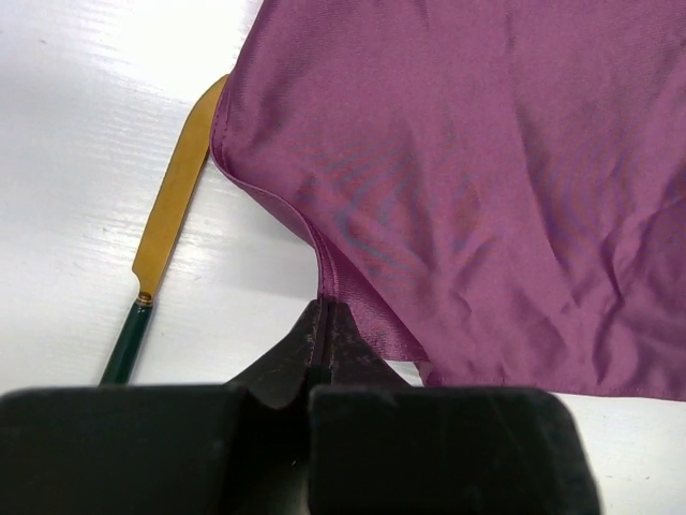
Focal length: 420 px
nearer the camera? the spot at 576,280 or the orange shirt orange shirt not found
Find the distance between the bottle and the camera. not in frame
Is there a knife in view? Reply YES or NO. YES
